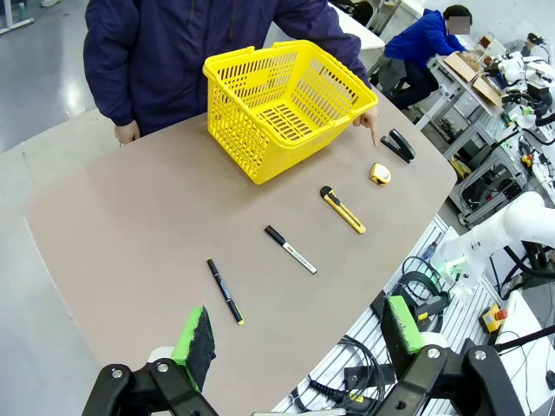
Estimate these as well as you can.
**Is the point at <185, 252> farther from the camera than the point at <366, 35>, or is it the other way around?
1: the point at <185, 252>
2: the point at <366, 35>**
2: the point at <366, 35>

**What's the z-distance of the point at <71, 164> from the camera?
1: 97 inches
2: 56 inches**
2: 56 inches

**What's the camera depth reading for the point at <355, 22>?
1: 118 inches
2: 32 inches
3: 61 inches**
3: 61 inches

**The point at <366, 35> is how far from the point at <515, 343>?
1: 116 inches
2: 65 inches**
2: 65 inches

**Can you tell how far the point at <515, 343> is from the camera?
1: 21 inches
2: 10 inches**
1: 21 inches

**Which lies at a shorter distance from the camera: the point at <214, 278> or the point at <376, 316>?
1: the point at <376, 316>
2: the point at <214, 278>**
2: the point at <214, 278>

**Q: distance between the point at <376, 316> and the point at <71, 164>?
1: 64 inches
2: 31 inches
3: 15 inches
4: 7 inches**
1: 64 inches

